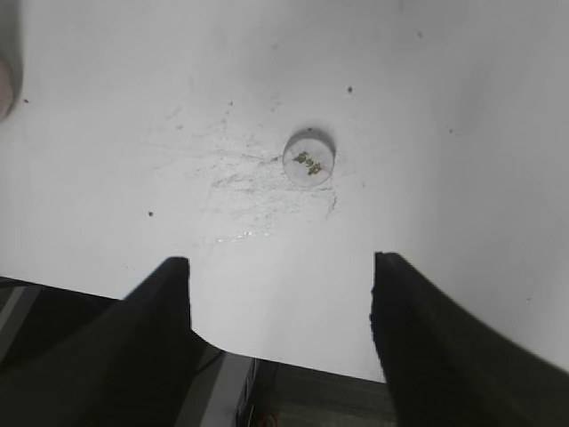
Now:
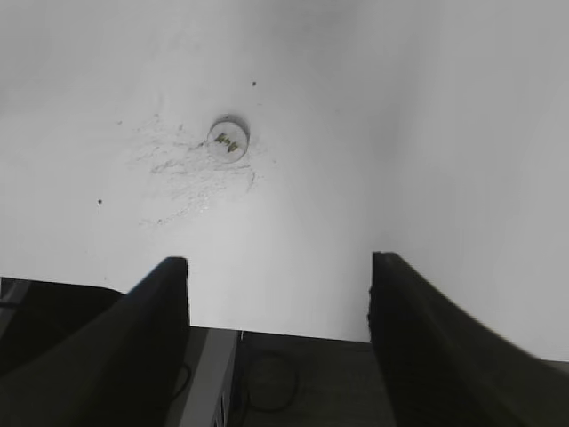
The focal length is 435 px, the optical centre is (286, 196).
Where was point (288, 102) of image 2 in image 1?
[390, 115]
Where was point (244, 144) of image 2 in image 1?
[330, 166]
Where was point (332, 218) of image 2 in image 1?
[424, 257]
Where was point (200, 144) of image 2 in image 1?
[274, 158]
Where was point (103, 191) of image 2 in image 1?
[154, 204]
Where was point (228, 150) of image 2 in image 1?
[310, 172]
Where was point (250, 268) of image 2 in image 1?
[317, 302]
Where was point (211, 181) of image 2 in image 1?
[282, 203]
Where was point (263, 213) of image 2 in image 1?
[340, 243]
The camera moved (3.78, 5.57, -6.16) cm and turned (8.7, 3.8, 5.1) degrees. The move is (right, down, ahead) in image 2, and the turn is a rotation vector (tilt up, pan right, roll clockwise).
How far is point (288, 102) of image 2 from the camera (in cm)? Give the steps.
Same point in image 1: (390, 115)
Lens distortion: small
Corrected for the turn = (390, 115) rotated by (-8.7, -3.8, -5.1) degrees = (354, 175)
Parallax in y = 175 - 102 = 73 px
Pixels from centre = 175 - 196 = -21 px
Depth = (focal length * move down - pixels from centre * move ahead) / parallax = (435 * 5.57 - (-21) * (-6.16)) / 73 = (2422.95 - 129.36) / 73 = 2293.59 / 73 = 31.4 cm
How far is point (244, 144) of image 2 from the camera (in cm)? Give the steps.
Same point in image 1: (330, 166)
Lens distortion: small
Corrected for the turn = (330, 166) rotated by (-8.7, -3.8, -5.1) degrees = (301, 230)
Parallax in y = 230 - 144 = 86 px
Pixels from centre = 230 - 196 = 34 px
Depth = (focal length * move down - pixels from centre * move ahead) / parallax = (435 * 5.57 - 34 * (-6.16)) / 86 = (2422.95 - (-209.44)) / 86 = 2632.39 / 86 = 30.6 cm
